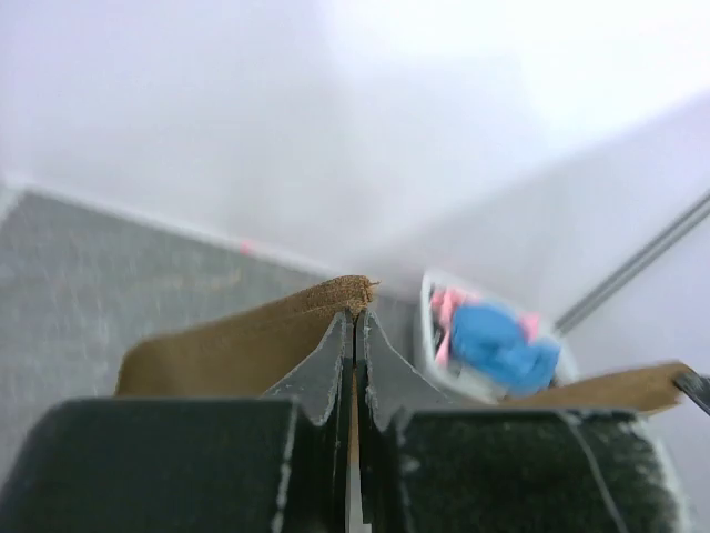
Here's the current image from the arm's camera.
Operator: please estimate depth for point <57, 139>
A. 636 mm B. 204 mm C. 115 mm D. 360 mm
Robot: A
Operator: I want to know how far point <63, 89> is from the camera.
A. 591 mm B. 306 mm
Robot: A
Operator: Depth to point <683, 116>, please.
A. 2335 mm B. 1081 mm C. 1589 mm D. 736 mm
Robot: D
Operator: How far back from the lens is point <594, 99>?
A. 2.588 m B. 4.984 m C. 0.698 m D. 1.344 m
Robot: C
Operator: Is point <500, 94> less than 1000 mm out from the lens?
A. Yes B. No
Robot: A
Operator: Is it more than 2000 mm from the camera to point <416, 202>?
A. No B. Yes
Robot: A
